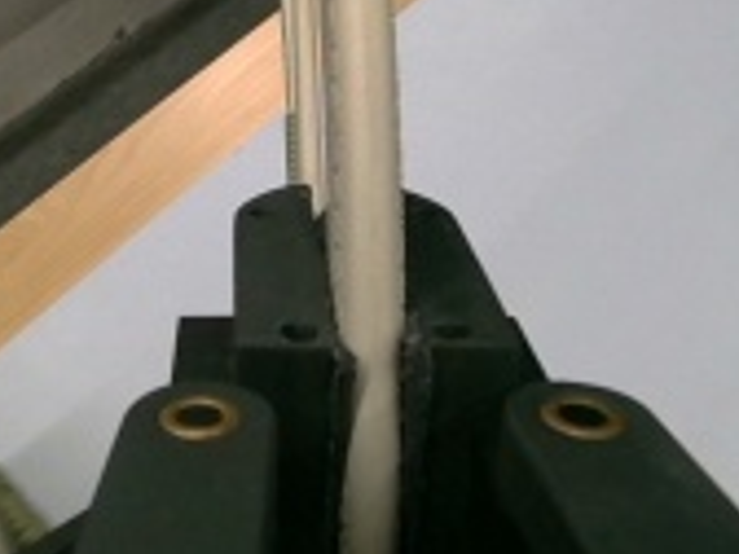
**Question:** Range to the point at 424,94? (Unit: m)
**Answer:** Looks like 0.569 m.

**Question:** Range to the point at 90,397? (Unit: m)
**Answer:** Looks like 0.457 m.

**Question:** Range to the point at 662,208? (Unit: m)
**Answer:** Looks like 0.493 m.

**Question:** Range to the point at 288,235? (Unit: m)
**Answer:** Looks like 0.103 m.

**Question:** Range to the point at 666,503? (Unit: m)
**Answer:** Looks like 0.069 m.

